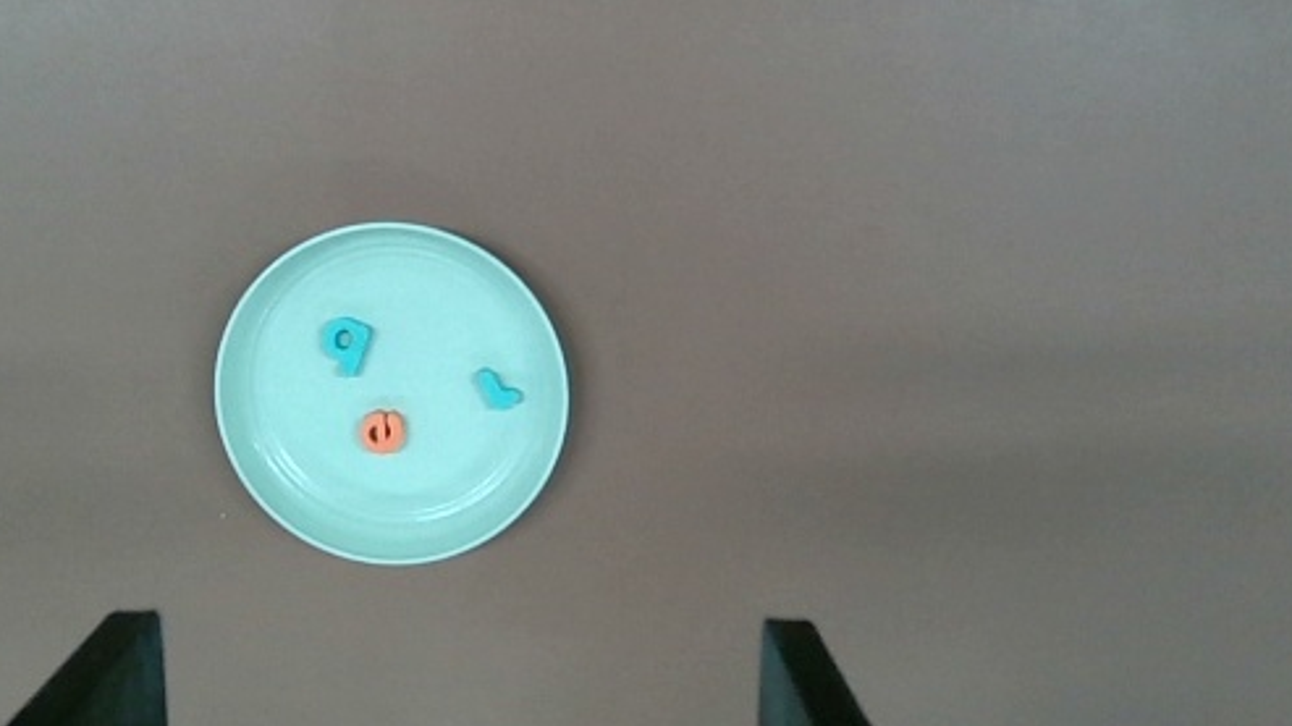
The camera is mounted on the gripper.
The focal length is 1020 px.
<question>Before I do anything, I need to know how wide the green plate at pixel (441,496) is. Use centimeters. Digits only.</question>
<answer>20.0</answer>
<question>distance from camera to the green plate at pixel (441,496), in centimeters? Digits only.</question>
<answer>59.8</answer>
